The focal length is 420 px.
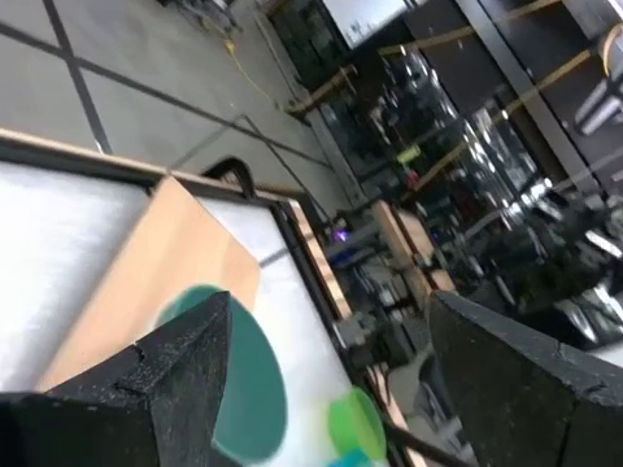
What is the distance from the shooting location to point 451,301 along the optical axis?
9.9 centimetres

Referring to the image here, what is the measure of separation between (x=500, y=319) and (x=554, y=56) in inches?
184.02

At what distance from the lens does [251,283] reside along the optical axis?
602 mm

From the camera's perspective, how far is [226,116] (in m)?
3.073

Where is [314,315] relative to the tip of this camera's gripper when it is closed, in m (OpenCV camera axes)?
(0.000, 0.146, 0.740)

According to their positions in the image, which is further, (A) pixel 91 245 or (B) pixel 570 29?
(B) pixel 570 29

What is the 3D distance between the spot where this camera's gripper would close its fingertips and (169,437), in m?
0.054

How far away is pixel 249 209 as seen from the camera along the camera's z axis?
0.811 metres

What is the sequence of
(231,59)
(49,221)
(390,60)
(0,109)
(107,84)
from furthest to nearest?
(390,60), (231,59), (107,84), (0,109), (49,221)

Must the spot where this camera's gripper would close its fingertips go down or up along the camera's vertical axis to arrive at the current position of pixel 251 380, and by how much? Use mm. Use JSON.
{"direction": "down", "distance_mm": 112}

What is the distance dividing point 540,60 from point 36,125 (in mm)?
4125

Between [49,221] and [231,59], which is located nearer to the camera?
[49,221]

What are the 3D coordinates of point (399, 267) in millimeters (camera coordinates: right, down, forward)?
(443, 175, 2158)

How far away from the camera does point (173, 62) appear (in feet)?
9.009

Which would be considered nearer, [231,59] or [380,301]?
[380,301]

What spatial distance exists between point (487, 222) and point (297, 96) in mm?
2400

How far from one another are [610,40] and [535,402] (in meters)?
4.719

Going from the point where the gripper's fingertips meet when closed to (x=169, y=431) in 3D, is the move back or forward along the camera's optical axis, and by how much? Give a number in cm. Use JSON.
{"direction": "back", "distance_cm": 4.4}

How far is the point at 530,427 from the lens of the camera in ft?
0.230

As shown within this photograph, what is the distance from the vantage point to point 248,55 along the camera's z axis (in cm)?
421.2

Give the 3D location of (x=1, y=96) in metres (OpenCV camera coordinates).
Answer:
(-1.092, -0.483, 1.424)

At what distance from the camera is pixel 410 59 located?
415.8 centimetres

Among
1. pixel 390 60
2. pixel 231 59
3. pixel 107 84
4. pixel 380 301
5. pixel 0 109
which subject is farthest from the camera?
pixel 390 60

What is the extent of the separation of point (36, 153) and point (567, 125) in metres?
4.319

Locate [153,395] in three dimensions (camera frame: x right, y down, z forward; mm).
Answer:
(-23, 23, 59)

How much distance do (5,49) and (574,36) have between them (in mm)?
4357

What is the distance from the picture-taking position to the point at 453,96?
13.290ft
